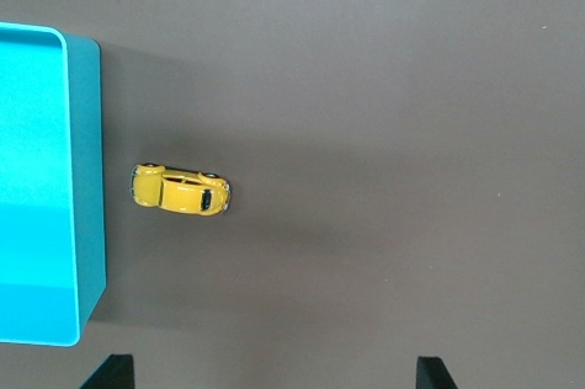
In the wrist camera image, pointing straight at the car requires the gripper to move up.
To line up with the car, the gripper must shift left.
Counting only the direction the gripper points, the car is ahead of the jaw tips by 0.362 m.
